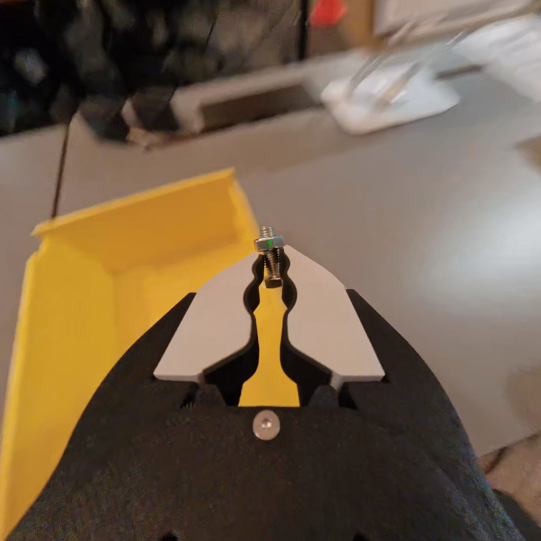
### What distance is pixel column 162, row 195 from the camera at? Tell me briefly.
Measured from the camera, pixel column 162, row 195 is 255 mm away.

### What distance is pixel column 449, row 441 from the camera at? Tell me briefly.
Measured from the camera, pixel column 449, row 441 is 51 mm away.

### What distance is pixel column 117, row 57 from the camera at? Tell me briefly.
Measured from the camera, pixel column 117, row 57 is 1534 mm away.

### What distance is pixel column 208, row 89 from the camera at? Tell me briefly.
Measured from the camera, pixel column 208, row 89 is 526 mm away.

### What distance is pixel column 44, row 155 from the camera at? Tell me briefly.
Measured from the camera, pixel column 44, row 155 is 456 mm away.

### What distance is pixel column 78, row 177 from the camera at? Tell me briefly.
Measured from the camera, pixel column 78, row 177 is 423 mm away.

